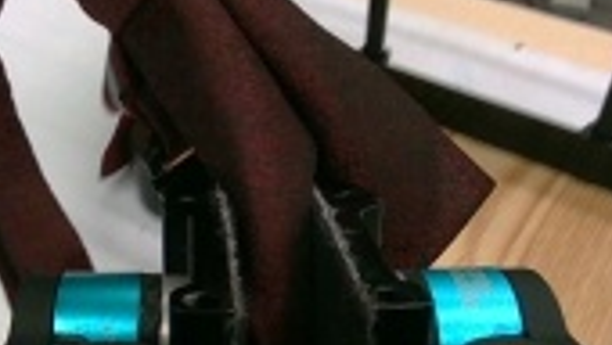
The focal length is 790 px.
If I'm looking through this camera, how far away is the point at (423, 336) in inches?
3.1 in.
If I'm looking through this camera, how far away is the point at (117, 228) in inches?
11.3 in.
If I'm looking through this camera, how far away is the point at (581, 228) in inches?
11.3 in.
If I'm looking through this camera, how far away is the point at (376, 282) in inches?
3.2 in.
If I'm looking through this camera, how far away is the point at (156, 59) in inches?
3.8 in.
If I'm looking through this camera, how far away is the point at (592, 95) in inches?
14.2 in.
